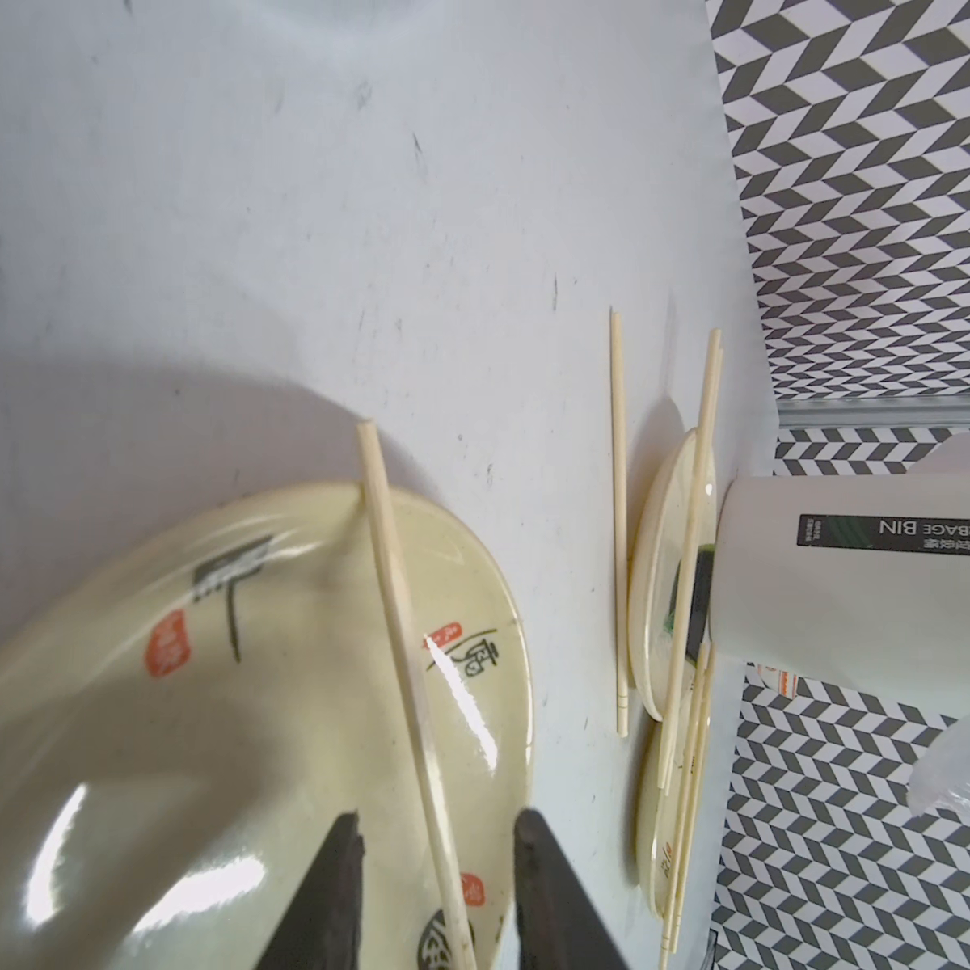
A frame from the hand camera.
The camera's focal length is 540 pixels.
How far past the fingertips, in the pointing direction, is the pale chopstick near (378, 499) in centimeters? Round it. Digits only.
3

Looking through the gripper camera, what's the vertical distance between the gripper's aim line and the pale chopstick near (378, 499) in centimeters? Round it. Digits only. Positive means down.
-4

